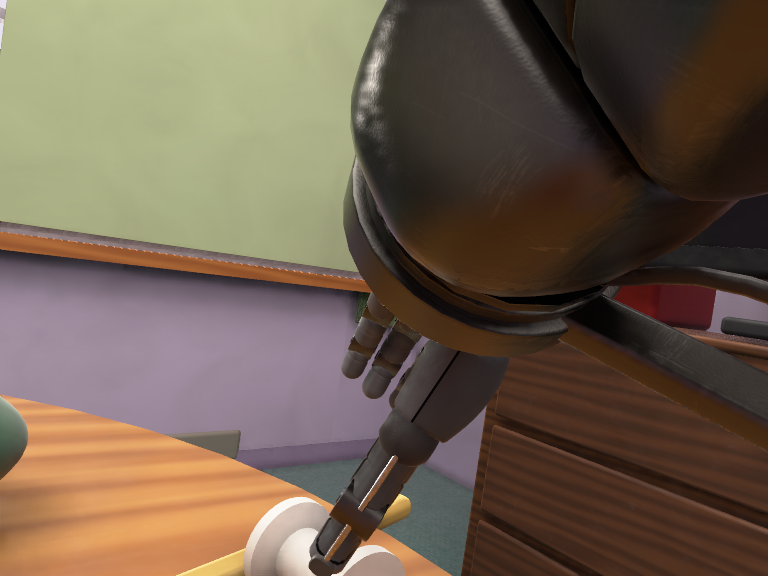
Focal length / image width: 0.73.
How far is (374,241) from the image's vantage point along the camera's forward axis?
11.3 cm

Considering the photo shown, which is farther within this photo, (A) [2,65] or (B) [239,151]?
(B) [239,151]

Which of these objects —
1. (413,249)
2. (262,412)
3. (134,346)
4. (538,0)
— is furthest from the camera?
(262,412)

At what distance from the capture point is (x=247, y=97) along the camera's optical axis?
2100 millimetres

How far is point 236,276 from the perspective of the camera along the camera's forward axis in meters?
2.108

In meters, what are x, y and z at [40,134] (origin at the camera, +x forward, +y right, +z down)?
(1.712, -1.035, -0.463)

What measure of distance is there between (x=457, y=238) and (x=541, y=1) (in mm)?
34

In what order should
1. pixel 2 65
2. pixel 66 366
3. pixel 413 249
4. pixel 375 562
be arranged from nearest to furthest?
pixel 413 249 < pixel 375 562 < pixel 2 65 < pixel 66 366

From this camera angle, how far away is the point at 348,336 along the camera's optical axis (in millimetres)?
2605

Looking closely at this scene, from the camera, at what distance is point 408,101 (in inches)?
3.44

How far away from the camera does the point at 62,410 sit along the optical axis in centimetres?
43.8

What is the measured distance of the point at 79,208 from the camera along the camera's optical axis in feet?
5.899

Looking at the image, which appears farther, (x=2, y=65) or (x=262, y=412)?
(x=262, y=412)

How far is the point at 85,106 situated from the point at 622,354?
2020mm

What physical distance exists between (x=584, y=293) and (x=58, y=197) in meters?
1.970

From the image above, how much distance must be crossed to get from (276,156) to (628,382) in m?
1.531

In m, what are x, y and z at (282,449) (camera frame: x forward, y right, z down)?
(2.447, -0.437, 0.696)

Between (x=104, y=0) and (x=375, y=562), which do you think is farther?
(x=104, y=0)

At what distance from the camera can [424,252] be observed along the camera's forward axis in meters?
0.092

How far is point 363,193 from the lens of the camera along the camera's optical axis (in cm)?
11.8

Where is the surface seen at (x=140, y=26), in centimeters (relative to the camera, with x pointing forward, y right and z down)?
(185.0, -79.3, -85.2)

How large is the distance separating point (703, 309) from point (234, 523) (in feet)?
5.546

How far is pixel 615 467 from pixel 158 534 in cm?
118.9
